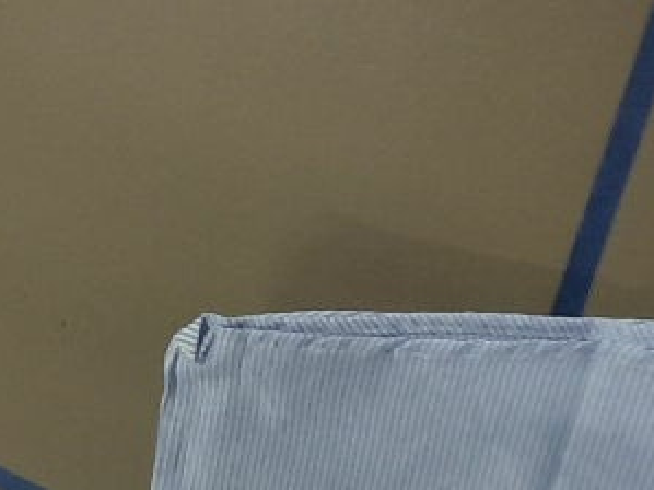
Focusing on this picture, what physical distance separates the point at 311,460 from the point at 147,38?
0.551 feet

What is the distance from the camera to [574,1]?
0.323m

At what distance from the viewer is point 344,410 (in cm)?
35.6

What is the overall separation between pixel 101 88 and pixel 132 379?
0.113 metres

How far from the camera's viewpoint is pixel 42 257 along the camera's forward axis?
0.406m

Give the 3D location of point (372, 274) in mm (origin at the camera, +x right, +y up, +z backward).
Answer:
(16, -10, -352)

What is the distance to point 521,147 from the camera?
12.99 inches

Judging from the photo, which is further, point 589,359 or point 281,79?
point 281,79

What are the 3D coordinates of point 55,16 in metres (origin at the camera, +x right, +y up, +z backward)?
(-0.105, 0.089, -0.398)

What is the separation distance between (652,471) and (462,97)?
0.135 metres

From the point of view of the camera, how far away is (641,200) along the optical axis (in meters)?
0.317

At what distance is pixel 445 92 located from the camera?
1.111 ft

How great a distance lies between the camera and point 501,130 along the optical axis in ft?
1.090

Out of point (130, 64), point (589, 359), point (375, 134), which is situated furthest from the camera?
point (130, 64)

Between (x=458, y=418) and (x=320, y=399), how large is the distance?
0.052m

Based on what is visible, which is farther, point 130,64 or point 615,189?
point 130,64

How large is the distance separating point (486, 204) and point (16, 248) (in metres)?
0.194

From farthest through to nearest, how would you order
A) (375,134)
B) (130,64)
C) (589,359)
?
(130,64)
(375,134)
(589,359)

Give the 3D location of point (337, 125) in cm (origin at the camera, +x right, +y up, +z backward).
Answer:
(0.4, 4.1, -35.3)

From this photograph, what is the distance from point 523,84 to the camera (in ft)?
1.079

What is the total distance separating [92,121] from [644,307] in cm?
21.5

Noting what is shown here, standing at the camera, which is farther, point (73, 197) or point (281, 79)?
point (73, 197)

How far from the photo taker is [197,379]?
379 millimetres
